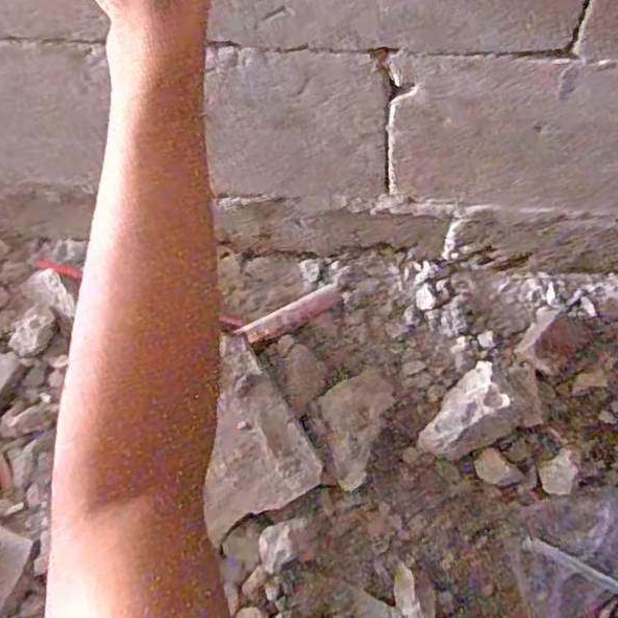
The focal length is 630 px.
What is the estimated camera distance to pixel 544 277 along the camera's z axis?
0.718m

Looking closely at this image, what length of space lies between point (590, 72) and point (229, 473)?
48.2cm

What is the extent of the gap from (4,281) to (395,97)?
535mm

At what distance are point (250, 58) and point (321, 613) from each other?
1.647 feet

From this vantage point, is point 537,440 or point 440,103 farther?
point 537,440

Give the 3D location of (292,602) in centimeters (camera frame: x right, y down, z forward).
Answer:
(-1.1, 27.3, 62.3)

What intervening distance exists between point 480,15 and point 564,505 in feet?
1.626

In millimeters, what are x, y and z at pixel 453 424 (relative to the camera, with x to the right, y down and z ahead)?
(151, 118, 648)

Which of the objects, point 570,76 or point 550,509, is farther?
point 550,509

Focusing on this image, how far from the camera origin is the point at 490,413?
635 millimetres

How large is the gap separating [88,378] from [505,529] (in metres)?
0.502

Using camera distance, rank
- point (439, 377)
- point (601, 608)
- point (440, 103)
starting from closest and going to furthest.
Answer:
1. point (440, 103)
2. point (601, 608)
3. point (439, 377)

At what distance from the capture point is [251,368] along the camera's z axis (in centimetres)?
66.1

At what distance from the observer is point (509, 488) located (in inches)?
25.90

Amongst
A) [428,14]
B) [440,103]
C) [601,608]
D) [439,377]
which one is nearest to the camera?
[428,14]

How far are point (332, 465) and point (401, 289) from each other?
21.4 cm

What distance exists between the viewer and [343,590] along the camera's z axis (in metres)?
0.633

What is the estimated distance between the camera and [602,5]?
1.161ft

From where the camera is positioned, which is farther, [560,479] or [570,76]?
[560,479]

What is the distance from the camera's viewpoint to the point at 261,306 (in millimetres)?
746

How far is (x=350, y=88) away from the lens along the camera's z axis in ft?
1.509

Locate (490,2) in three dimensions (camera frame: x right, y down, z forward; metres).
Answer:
(0.115, -0.195, 0.370)

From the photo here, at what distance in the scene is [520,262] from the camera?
72.3 cm
